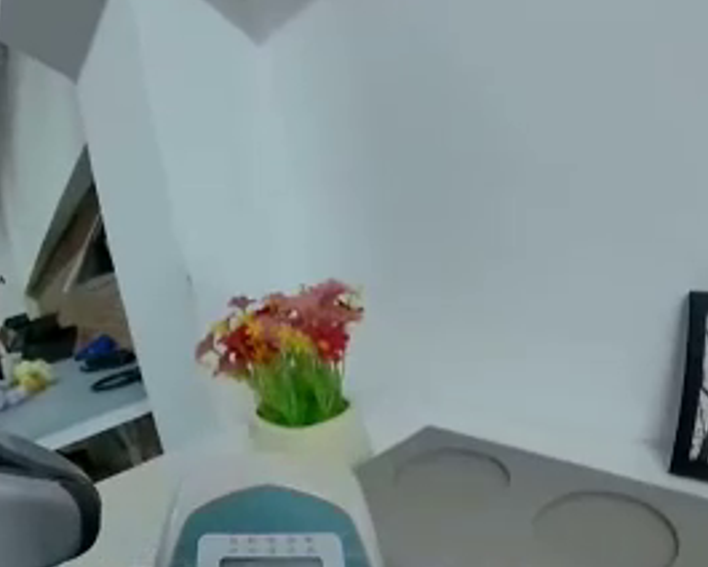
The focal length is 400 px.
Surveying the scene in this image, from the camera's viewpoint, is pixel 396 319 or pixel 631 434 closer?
pixel 631 434

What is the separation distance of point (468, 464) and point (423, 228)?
29.0 cm

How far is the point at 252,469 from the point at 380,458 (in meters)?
0.23

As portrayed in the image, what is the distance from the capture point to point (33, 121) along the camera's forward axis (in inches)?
59.99

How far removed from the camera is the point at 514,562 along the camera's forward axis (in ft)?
0.58

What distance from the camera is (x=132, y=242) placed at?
26.54 inches

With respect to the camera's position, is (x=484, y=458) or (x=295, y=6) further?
(x=295, y=6)

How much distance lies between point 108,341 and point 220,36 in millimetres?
1551

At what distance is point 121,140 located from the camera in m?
0.62

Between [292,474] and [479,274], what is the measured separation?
39.6 centimetres

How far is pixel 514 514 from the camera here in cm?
21.4

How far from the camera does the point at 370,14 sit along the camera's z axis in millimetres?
487

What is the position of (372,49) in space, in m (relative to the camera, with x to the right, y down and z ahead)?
(0.030, -0.290, 0.495)

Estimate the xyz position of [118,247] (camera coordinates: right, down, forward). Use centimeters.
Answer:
(-46.6, -9.1, 73.9)

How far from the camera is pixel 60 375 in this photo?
3.874ft

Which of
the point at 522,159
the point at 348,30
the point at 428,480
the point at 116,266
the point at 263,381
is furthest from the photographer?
the point at 116,266

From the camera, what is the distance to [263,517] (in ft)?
0.27

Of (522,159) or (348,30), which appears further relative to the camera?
(348,30)

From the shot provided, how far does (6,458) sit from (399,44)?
532 millimetres

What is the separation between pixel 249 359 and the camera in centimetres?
31.9

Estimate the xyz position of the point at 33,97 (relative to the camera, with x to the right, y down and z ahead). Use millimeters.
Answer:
(-1342, -907, 1433)

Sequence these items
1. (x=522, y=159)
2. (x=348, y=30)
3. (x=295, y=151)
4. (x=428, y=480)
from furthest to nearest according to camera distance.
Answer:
(x=295, y=151)
(x=348, y=30)
(x=522, y=159)
(x=428, y=480)

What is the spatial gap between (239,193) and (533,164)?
384mm
